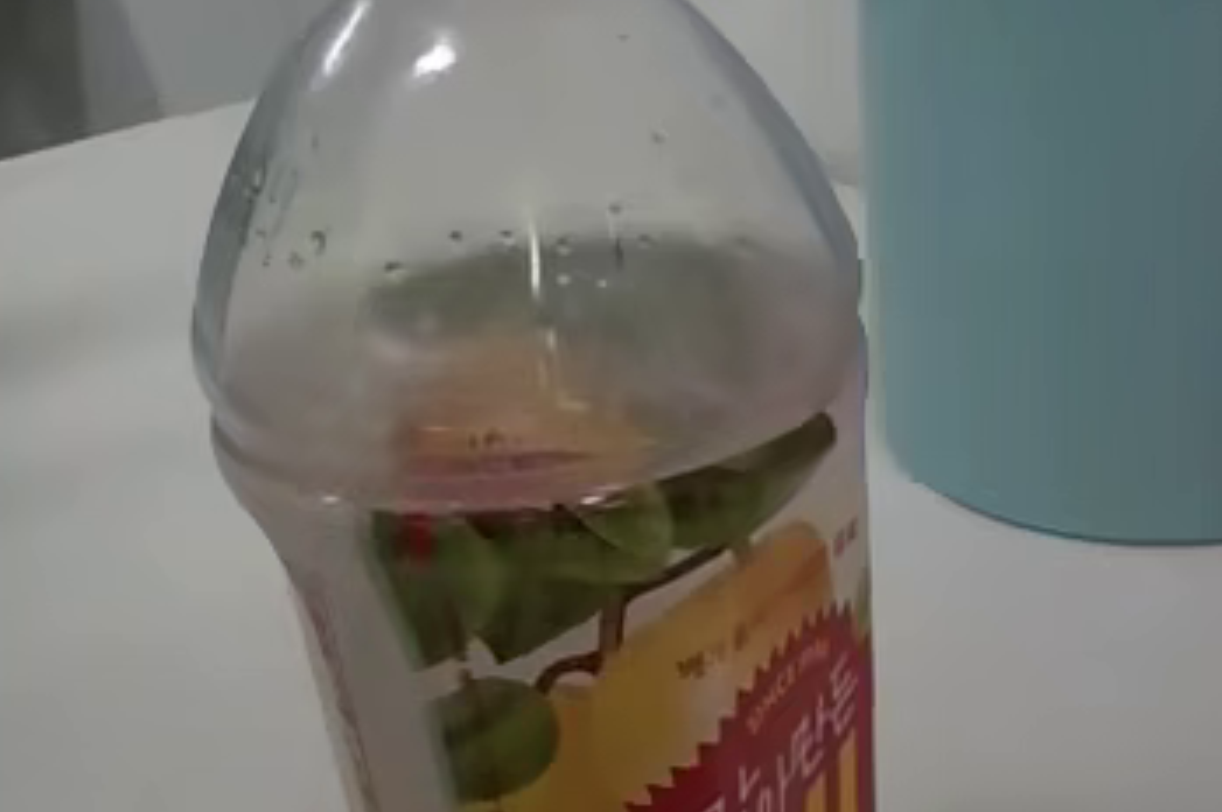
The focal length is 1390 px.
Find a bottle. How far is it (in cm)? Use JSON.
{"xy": [547, 386], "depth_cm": 11.8}
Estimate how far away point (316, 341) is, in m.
0.119
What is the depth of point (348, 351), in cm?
11.8
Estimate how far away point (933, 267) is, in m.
0.356
